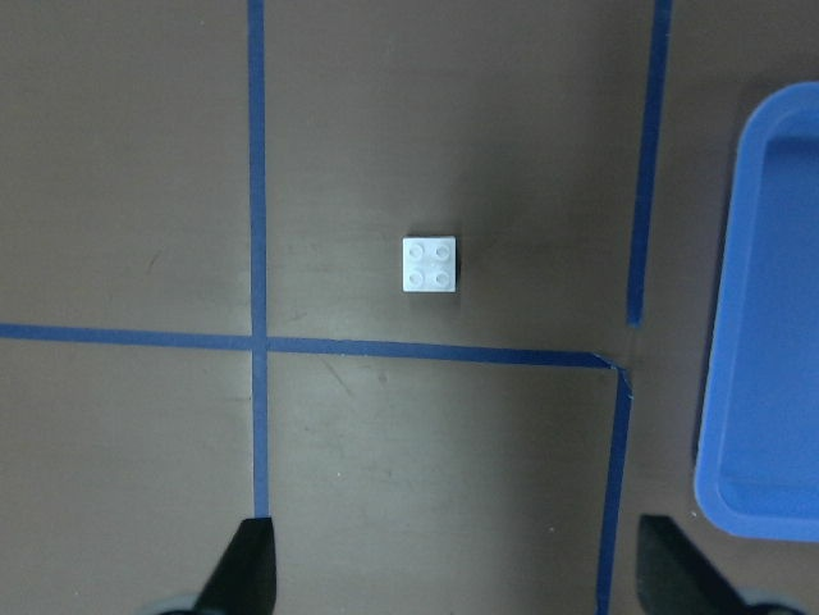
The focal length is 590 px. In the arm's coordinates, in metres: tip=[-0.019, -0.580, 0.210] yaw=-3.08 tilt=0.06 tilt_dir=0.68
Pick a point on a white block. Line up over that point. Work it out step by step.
White block: at (428, 255)
Going straight down, the gripper lands at: (452, 345)
Offset right in the picture ≈ -0.013 m
Offset up in the picture ≈ 0.060 m
Picture right, in the arm's axes = (cos(yaw), sin(yaw)) = (cos(-3.08), sin(-3.08)) = (-0.998, -0.062)
Picture up, in the arm's axes = (-sin(yaw), cos(yaw)) = (0.062, -0.998)
Move = offset right × picture right + offset up × picture up = -0.013 × (-0.998, -0.062) + 0.060 × (0.062, -0.998) = (0.017, -0.059) m
Goal = tip + move = (-0.019, -0.580) + (0.017, -0.059) = (-0.002, -0.639) m
Length of the move = √(0.017² + (-0.059)²) = 0.061 m
Lined up before the move (within 0.02 m)? 0.061 ≥ 0.02, so no
